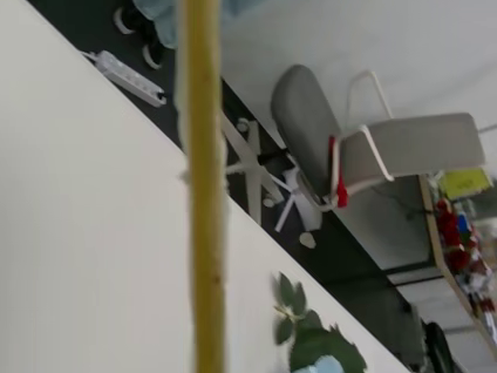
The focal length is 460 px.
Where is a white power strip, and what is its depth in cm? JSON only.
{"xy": [128, 76], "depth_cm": 164.4}
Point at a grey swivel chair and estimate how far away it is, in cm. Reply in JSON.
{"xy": [397, 141], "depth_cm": 178.0}
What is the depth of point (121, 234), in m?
0.401
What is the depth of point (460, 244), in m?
2.029
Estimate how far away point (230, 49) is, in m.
2.155
